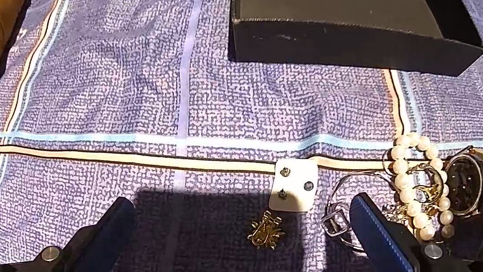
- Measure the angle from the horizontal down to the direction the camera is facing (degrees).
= 67
